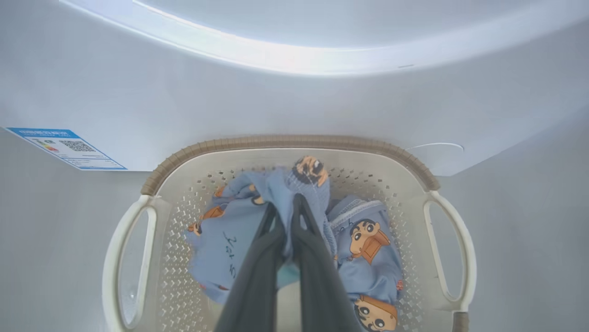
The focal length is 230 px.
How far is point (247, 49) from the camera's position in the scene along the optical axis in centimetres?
15.0

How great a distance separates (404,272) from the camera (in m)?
0.257

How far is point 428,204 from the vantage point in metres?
0.228

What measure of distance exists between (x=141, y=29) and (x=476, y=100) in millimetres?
253

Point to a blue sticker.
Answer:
[64,147]

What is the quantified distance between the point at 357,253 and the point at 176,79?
0.732 ft

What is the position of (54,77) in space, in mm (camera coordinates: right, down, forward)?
(-166, -58, 150)

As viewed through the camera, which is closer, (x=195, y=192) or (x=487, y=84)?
(x=487, y=84)

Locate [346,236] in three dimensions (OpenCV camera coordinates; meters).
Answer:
(0.054, 0.077, 0.231)

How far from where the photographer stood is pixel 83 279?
281 mm

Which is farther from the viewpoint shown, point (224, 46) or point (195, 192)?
point (195, 192)

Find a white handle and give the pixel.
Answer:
(453, 249)

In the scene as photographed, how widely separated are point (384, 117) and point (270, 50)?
12.1cm

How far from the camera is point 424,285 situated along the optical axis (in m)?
0.231

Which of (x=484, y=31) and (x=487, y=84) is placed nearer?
(x=484, y=31)

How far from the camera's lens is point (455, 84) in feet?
0.556

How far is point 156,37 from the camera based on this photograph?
0.439ft

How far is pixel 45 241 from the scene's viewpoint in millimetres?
295

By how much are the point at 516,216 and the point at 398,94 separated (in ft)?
1.141
